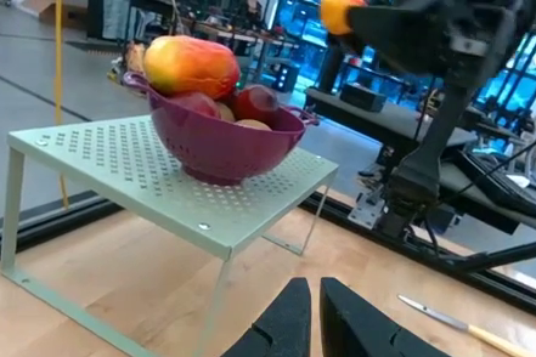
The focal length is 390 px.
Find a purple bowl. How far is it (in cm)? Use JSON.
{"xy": [227, 152], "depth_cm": 32.1}
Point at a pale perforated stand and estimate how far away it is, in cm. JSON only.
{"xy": [108, 153], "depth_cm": 36.0}
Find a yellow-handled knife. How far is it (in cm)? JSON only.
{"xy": [524, 356], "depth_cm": 53.9}
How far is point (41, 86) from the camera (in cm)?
341.5
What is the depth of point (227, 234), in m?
0.296
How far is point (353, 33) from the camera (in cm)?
31.0
